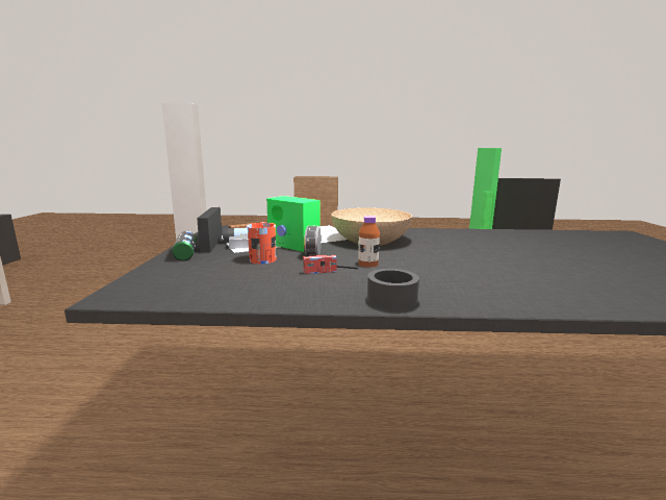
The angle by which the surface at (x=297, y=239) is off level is 90 degrees.
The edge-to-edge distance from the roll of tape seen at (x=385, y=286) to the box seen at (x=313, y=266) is 14.8 centimetres.
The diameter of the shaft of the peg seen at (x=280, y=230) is 3.2 centimetres.
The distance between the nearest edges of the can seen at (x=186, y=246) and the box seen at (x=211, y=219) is 1.0 centimetres.
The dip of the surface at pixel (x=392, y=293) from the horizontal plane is 90 degrees.
